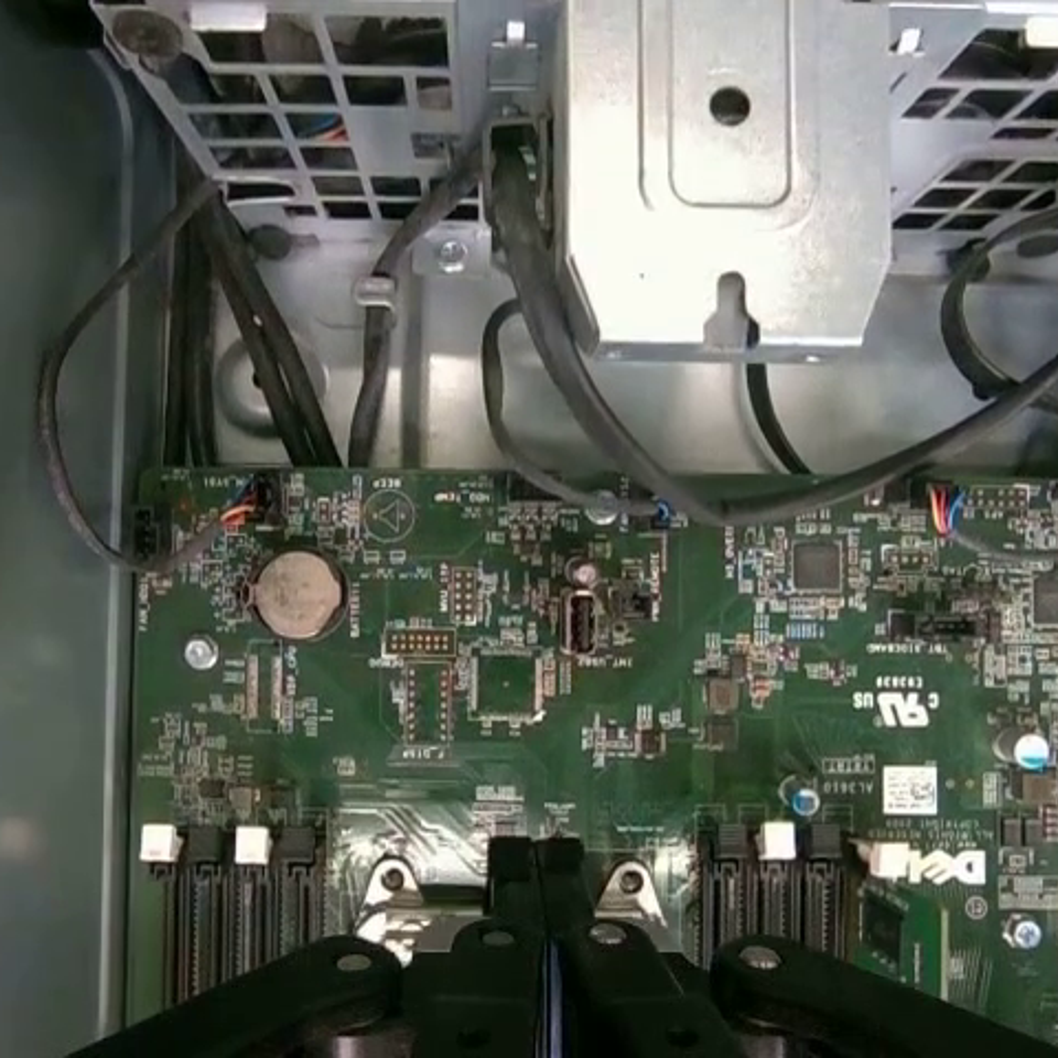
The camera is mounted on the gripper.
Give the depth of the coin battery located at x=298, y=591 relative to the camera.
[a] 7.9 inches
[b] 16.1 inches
[a]

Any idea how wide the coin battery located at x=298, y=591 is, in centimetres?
1.9 centimetres.

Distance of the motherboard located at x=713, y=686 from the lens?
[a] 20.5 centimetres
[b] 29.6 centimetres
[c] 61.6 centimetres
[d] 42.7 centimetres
[a]

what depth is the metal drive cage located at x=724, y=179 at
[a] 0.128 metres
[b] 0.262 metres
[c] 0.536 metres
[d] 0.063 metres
[a]

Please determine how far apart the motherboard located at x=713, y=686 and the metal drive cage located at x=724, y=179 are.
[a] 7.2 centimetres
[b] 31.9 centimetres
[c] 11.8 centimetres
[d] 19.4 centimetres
[c]

